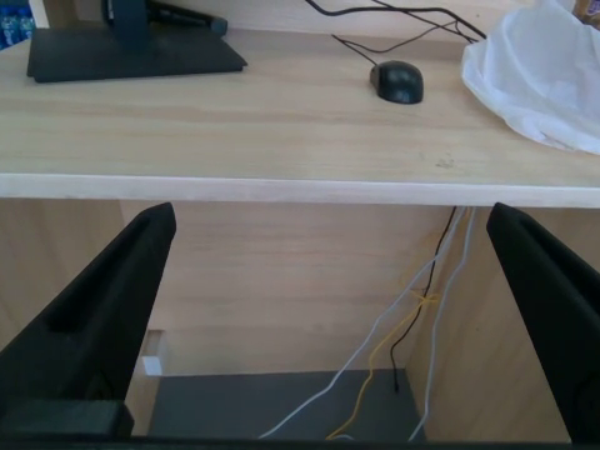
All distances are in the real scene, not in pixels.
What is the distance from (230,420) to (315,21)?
98.3cm

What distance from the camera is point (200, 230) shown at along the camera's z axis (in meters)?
0.871

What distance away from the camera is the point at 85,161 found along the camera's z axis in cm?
29.1

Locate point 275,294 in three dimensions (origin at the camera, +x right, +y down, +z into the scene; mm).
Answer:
(-61, 176, 1014)

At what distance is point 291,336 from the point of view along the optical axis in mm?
1122

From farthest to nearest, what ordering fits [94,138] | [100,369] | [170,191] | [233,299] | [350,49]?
1. [233,299]
2. [350,49]
3. [94,138]
4. [170,191]
5. [100,369]

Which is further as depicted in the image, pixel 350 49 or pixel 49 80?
pixel 350 49

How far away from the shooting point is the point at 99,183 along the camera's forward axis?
10.95 inches

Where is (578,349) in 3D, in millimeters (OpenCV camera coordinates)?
(62, 28, 88)

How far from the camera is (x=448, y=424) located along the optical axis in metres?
0.967

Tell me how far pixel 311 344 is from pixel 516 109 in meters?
0.905

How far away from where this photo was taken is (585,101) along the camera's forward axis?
1.103 feet

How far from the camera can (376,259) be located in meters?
0.956

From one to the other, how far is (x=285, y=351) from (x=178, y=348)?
0.302 meters

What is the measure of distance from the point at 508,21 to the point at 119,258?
48.0 cm

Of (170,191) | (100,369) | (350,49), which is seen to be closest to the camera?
(100,369)

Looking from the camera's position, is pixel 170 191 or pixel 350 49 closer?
pixel 170 191

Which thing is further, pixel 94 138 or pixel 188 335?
pixel 188 335

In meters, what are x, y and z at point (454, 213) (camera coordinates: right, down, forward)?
(0.338, -0.024, 0.885)

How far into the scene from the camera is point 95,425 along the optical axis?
6.2 centimetres

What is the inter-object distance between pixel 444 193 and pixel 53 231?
50.8cm

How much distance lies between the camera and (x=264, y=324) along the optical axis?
1.082 meters

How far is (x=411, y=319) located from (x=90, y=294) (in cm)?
106.5
